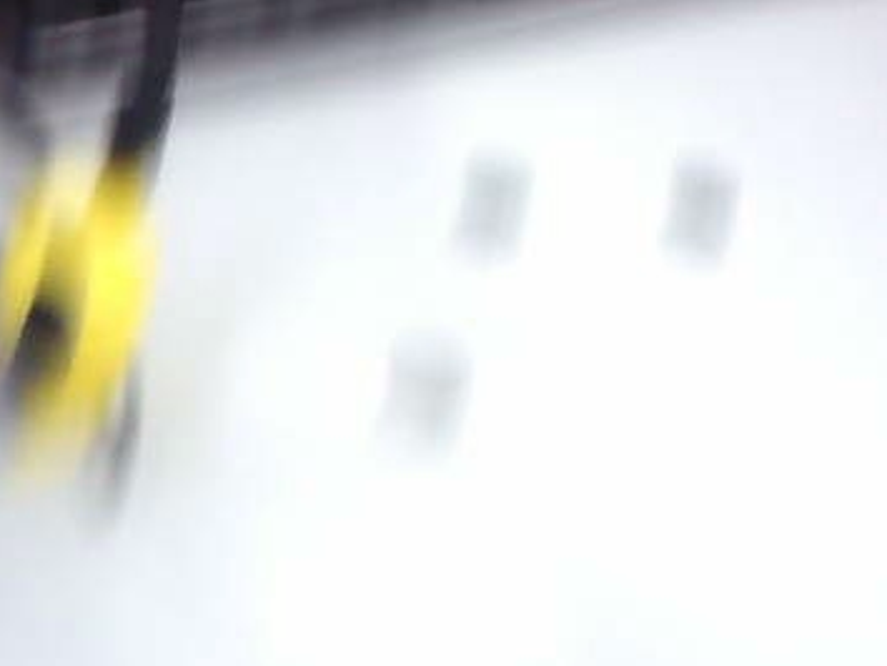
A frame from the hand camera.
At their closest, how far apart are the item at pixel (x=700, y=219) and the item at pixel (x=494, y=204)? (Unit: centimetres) 4
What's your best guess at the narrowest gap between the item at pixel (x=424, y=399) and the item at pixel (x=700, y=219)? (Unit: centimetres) 8
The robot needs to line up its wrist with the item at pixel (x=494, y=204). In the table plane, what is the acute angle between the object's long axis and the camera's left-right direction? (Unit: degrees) 80
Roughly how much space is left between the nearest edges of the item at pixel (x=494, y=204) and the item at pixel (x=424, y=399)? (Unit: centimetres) 3
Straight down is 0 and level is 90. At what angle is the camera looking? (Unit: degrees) 45
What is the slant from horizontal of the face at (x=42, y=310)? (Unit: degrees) 76
